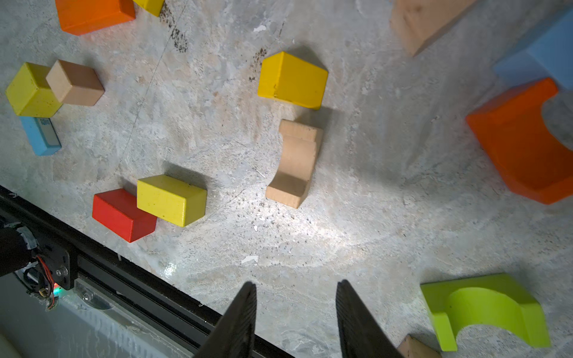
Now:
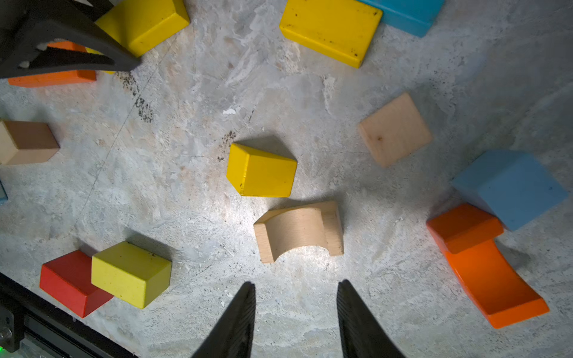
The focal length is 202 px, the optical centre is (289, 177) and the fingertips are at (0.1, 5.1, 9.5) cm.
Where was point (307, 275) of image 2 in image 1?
[339, 189]
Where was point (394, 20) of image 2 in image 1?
out of view
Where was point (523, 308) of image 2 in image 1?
out of view
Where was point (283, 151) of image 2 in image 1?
[313, 61]
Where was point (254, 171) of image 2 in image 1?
[288, 71]
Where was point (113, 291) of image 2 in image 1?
[156, 213]
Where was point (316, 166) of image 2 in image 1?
[347, 72]
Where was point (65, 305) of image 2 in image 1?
[114, 232]
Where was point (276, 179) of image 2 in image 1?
[308, 86]
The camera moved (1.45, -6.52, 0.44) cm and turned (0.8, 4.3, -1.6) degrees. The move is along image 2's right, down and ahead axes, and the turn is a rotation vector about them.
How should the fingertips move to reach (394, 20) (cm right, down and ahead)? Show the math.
Match in image 1: out of view, so can't triangulate
Depth: about 12.6 cm
Right of the camera: about 6.5 cm
Down from the camera: about -9.2 cm
From the fingertips = (right, down, depth) - fingertips = (6.5, -9.2, 12.6) - (0.1, 5.1, 9.5) = (6.4, -14.3, 3.1) cm
Between the fingers? no
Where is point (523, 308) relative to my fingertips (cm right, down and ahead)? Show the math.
Match in image 1: out of view, so can't triangulate
Depth: about 11.9 cm
Right of the camera: about 13.9 cm
Down from the camera: about 7.3 cm
From the fingertips = (right, down, depth) - fingertips = (13.9, 7.3, 11.9) - (0.1, 5.1, 9.5) = (13.8, 2.2, 2.4) cm
Between the fingers? no
